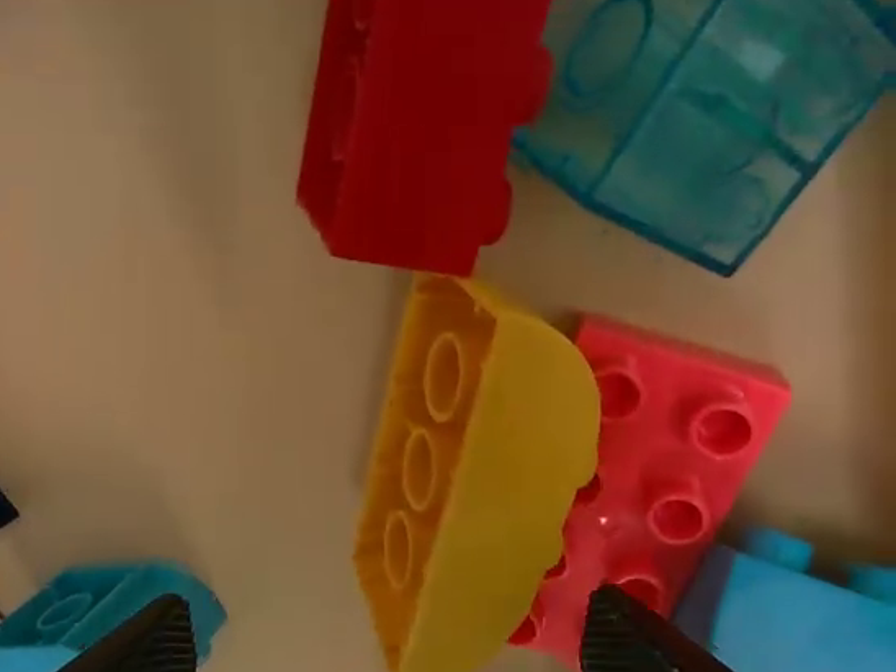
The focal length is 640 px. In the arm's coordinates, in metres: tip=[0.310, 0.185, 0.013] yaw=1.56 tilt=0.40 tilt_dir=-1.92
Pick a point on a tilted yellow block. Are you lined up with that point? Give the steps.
Tilted yellow block: pixel (489, 494)
Where the gripper would land: (392, 621)
Gap right in the image ≈ 0.014 m
Gap up in the image ≈ 0.023 m
Image right, in the arm's axes = (cos(yaw), sin(yaw)) = (cos(1.56), sin(1.56)) = (0.011, 1.000)
Image up, in the arm's axes = (-sin(yaw), cos(yaw)) = (-1.000, 0.011)
Move = gap right × image right + gap up × image up = 0.014 × (0.011, 1.000) + 0.023 × (-1.000, 0.011) = (-0.023, 0.014) m
Target = tip + move = (0.310, 0.185) + (-0.023, 0.014) = (0.287, 0.199) m
Distance to move = √((-0.023)² + 0.014²) = 0.027 m
Lined up (within 0.02 m)? 0.027 ≥ 0.02, so no
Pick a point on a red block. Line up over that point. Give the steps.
Red block: pixel (430, 136)
Where the gripper would land: (392, 621)
Gap right in the image ≈ 0.004 m
Gap up in the image ≈ 0.068 m
Image right, in the arm's axes = (cos(yaw), sin(yaw)) = (cos(1.56), sin(1.56)) = (0.011, 1.000)
Image up, in the arm's axes = (-sin(yaw), cos(yaw)) = (-1.000, 0.011)
Move = gap right × image right + gap up × image up = 0.004 × (0.011, 1.000) + 0.068 × (-1.000, 0.011) = (-0.068, 0.005) m
Target = tip + move = (0.310, 0.185) + (-0.068, 0.005) = (0.242, 0.190) m
Distance to move = √((-0.068)² + 0.005²) = 0.068 m
Lined up before the move (within 0.02 m)? 0.068 ≥ 0.02, so no
